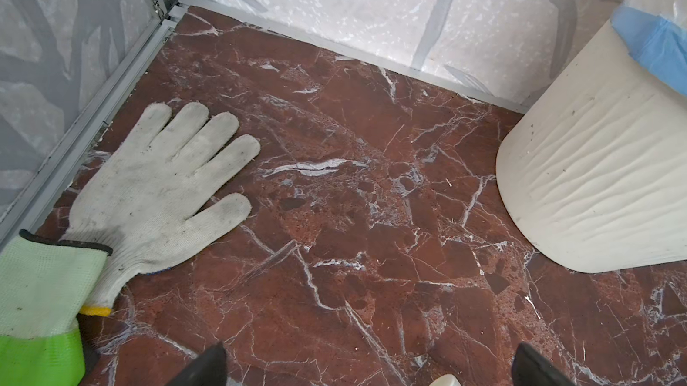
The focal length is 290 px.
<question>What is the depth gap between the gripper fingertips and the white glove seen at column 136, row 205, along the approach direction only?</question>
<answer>18.9 cm</answer>
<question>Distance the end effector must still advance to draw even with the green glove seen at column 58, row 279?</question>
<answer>12.0 cm</answer>
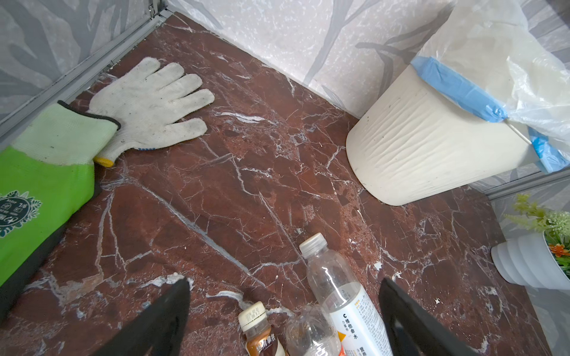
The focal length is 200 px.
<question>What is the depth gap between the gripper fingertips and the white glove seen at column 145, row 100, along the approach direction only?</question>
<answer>27.0 cm</answer>
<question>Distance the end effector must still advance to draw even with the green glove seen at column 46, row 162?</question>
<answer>14.7 cm</answer>
